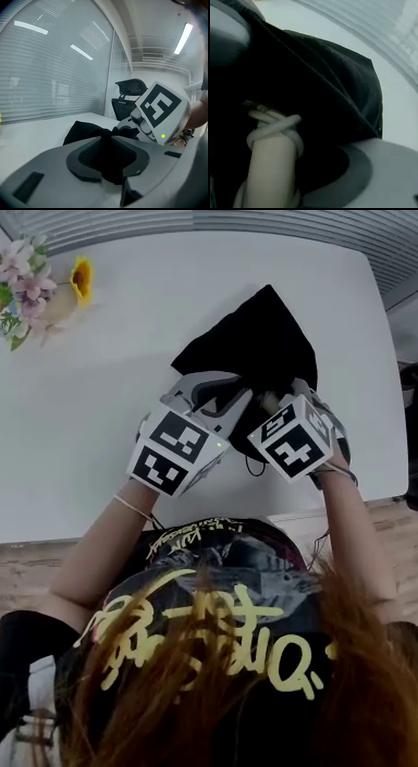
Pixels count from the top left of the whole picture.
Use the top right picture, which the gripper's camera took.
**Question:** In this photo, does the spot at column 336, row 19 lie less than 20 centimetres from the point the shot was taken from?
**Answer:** no

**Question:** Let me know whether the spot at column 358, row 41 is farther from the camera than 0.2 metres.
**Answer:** yes

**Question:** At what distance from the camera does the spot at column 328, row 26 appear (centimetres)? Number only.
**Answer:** 32.1

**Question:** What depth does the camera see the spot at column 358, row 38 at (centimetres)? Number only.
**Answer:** 36.4

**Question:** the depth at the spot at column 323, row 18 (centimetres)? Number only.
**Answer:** 34.6

